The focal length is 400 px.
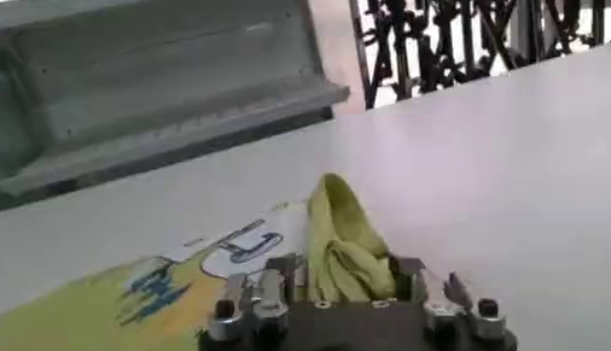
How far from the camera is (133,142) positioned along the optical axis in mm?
1031

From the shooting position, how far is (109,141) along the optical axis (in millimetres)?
1097

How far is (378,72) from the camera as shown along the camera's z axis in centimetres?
135.9

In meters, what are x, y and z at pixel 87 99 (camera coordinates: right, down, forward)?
(-0.681, -0.238, 1.252)

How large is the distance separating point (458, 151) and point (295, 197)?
178 millimetres

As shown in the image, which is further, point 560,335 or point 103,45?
point 103,45

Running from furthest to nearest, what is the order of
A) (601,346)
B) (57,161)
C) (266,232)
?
(57,161)
(266,232)
(601,346)

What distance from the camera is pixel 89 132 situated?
1244mm

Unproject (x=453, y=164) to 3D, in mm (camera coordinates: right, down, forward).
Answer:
(147, -11, 391)

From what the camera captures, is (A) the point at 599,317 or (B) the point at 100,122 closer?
(A) the point at 599,317

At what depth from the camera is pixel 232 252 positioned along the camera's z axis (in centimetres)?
31.3

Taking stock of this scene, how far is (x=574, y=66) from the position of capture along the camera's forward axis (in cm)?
61.5

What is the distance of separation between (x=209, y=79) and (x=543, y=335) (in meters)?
1.261

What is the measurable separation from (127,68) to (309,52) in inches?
23.27

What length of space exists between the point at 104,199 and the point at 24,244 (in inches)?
3.82

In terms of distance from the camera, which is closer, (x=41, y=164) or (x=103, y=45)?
(x=41, y=164)

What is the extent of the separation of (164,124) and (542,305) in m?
1.065

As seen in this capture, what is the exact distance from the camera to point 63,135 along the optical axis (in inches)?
49.87

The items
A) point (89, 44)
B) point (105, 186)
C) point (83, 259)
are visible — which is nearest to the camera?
point (83, 259)

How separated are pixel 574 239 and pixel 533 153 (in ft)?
0.455

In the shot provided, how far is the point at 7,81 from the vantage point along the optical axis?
3.751 ft

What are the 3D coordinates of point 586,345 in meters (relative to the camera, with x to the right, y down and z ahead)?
(0.138, 0.084, 0.193)

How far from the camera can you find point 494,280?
0.799 ft
